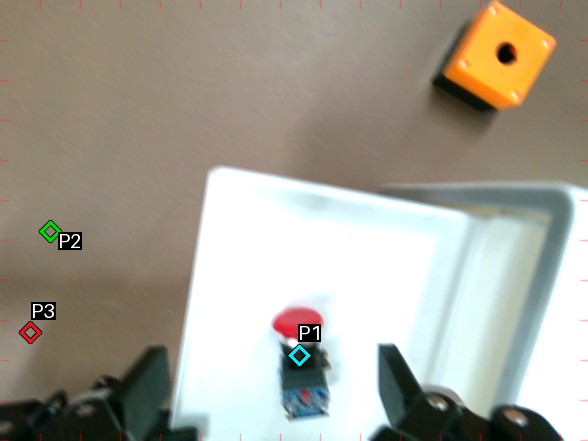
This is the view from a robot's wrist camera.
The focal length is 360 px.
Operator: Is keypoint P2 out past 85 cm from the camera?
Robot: no
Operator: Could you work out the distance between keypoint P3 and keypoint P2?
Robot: 12.9 cm
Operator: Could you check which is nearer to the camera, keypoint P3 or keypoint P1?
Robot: keypoint P1
